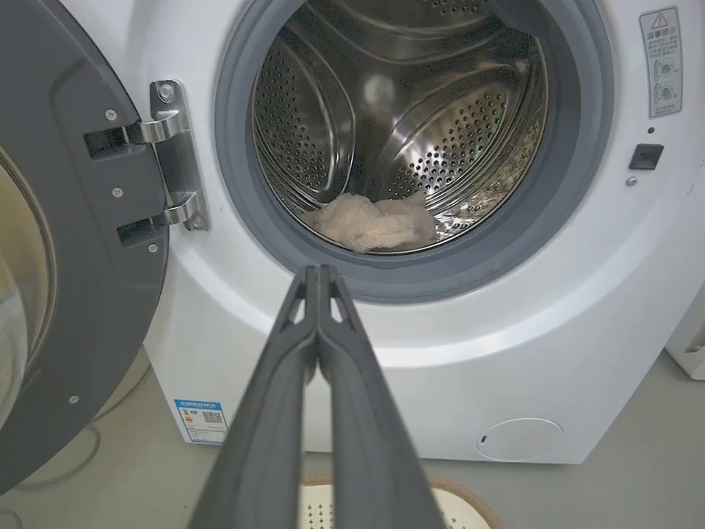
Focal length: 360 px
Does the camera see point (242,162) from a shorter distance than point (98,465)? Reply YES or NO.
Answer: YES
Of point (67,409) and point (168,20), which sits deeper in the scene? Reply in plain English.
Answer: Point (67,409) is deeper.
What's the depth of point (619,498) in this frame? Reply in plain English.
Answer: It's roughly 53.9 centimetres from the lens.
